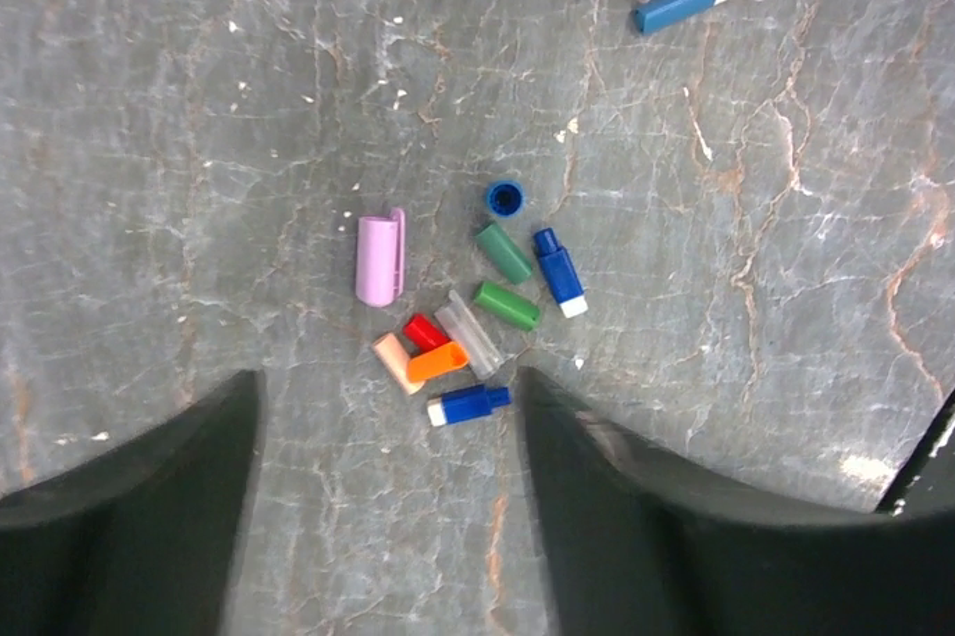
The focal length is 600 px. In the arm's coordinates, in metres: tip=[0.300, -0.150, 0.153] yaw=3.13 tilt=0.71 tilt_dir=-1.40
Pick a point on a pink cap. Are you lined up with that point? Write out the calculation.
Pink cap: pixel (380, 229)
Spot straight below the gripper: (435, 287)
Gap right in the image ≈ -0.023 m
Gap up in the image ≈ 0.029 m
Image right, in the arm's axes = (cos(yaw), sin(yaw)) = (cos(3.13), sin(3.13)) = (-1.000, 0.012)
Image up, in the arm's axes = (-sin(yaw), cos(yaw)) = (-0.012, -1.000)
Move = gap right · image right + gap up · image up = -0.023 · (-1.000, 0.012) + 0.029 · (-0.012, -1.000) = (0.023, -0.029) m
New position = tip + move = (0.300, -0.150) + (0.023, -0.029) = (0.323, -0.179) m
Length of the move = √(0.023² + (-0.029)²) = 0.037 m
Lined up (within 0.02 m)? 0.037 ≥ 0.02, so no
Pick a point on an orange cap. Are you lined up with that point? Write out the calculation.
Orange cap: pixel (445, 358)
Spot straight below the gripper: (435, 287)
Gap right in the image ≈ 0.006 m
Gap up in the image ≈ -0.030 m
Image right, in the arm's axes = (cos(yaw), sin(yaw)) = (cos(3.13), sin(3.13)) = (-1.000, 0.012)
Image up, in the arm's axes = (-sin(yaw), cos(yaw)) = (-0.012, -1.000)
Move = gap right · image right + gap up · image up = 0.006 · (-1.000, 0.012) + (-0.030) · (-0.012, -1.000) = (-0.006, 0.030) m
New position = tip + move = (0.300, -0.150) + (-0.006, 0.030) = (0.294, -0.120) m
Length of the move = √((-0.006)² + 0.030²) = 0.031 m
Lined up (within 0.02 m)? 0.031 ≥ 0.02, so no
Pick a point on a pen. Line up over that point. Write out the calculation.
Pen: pixel (687, 3)
Spot straight below the gripper: (435, 287)
Gap right in the image ≈ 0.103 m
Gap up in the image ≈ 0.121 m
Image right, in the arm's axes = (cos(yaw), sin(yaw)) = (cos(3.13), sin(3.13)) = (-1.000, 0.012)
Image up, in the arm's axes = (-sin(yaw), cos(yaw)) = (-0.012, -1.000)
Move = gap right · image right + gap up · image up = 0.103 · (-1.000, 0.012) + 0.121 · (-0.012, -1.000) = (-0.104, -0.120) m
New position = tip + move = (0.300, -0.150) + (-0.104, -0.120) = (0.196, -0.270) m
Length of the move = √((-0.104)² + (-0.120)²) = 0.159 m
Already lined up (within 0.02 m)? 0.159 ≥ 0.02, so no
